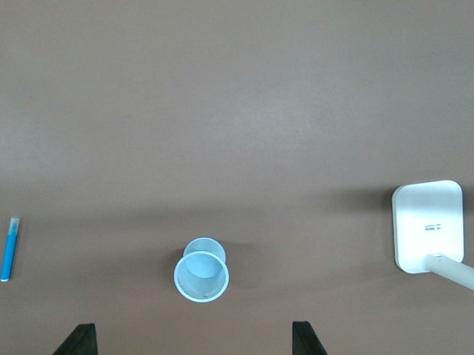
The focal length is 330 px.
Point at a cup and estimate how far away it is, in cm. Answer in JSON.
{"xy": [200, 271], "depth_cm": 62.8}
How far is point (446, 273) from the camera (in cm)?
54.9
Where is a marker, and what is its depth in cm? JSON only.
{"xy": [15, 221], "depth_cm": 64.4}
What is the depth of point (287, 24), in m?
0.576
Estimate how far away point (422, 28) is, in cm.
57.0
